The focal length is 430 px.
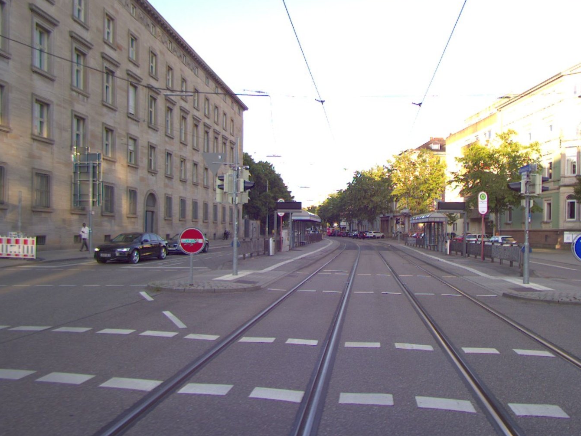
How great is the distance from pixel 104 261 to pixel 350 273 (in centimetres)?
1189

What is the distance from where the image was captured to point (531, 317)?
7.28 metres

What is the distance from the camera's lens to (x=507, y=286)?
11.3 meters

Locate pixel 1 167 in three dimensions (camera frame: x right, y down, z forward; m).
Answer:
(-15.55, -2.61, 24.40)

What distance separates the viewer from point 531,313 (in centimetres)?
764

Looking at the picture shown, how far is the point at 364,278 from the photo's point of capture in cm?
1342

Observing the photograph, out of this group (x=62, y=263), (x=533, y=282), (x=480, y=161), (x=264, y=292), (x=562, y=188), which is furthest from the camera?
(x=480, y=161)

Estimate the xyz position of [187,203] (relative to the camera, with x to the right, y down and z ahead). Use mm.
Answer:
(-11346, -1553, 48529)

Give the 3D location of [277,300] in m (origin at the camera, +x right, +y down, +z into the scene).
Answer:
(-0.26, 1.70, 9.08)

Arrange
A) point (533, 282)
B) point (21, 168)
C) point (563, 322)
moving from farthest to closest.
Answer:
1. point (21, 168)
2. point (533, 282)
3. point (563, 322)

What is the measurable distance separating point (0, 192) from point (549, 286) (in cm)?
2643

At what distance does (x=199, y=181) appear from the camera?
51.9 m

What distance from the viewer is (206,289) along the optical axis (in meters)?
10.3

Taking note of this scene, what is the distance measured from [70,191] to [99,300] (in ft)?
77.1

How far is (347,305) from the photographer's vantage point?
8.55 meters

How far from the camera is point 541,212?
4144 cm

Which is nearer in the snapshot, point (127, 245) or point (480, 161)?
point (127, 245)

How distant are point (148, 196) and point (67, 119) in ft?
39.1

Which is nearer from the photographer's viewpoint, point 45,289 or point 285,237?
point 45,289

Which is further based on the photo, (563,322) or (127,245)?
(127,245)

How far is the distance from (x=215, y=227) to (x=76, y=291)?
155ft

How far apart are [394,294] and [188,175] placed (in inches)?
1634

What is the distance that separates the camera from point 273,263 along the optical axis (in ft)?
58.4
